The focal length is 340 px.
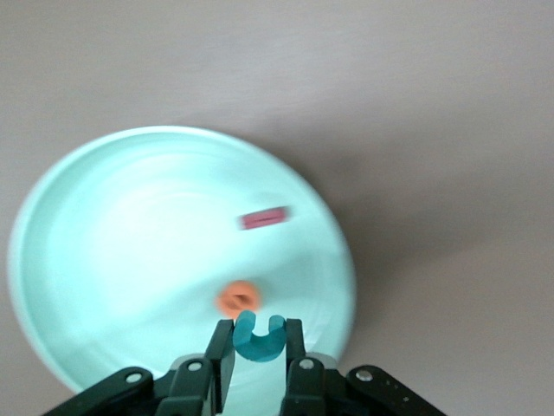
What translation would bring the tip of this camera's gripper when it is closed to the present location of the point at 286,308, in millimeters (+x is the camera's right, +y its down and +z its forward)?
(14, -1, 49)

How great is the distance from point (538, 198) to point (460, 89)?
8.2 centimetres

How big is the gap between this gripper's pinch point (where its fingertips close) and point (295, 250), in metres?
0.057

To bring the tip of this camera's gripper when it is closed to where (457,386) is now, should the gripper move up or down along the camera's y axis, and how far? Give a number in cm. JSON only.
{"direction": "down", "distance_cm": 6.0}

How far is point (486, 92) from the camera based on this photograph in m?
0.185

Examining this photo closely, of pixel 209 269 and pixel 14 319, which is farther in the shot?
pixel 14 319

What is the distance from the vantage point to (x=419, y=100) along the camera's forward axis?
0.613 ft

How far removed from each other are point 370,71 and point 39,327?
24.7 centimetres

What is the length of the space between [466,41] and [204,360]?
20.2 centimetres

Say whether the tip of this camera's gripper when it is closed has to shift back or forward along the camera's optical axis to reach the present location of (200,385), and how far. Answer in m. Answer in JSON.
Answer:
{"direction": "back", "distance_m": 0.060}

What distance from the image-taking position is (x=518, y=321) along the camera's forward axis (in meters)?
0.220

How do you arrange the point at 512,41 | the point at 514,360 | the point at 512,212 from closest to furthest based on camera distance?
the point at 512,41 < the point at 512,212 < the point at 514,360

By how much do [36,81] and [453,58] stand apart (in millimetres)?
233

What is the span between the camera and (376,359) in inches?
9.07

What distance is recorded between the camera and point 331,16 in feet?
0.582

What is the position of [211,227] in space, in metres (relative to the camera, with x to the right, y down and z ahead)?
(-0.041, 0.009, 0.202)

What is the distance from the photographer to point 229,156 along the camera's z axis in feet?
0.586

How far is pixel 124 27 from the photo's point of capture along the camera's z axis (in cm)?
18.1

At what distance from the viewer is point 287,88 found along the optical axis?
0.187 metres

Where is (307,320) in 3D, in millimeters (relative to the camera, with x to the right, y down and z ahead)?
(18, 68, 211)

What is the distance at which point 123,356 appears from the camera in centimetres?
22.4

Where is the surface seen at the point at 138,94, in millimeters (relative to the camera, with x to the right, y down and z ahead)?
(-80, -67, 190)

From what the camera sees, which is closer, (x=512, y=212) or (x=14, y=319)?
(x=512, y=212)

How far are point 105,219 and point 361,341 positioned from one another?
18.3 cm

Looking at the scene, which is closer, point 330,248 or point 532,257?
point 330,248

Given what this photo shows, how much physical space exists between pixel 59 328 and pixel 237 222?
133 millimetres

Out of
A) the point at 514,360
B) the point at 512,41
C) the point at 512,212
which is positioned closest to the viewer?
the point at 512,41
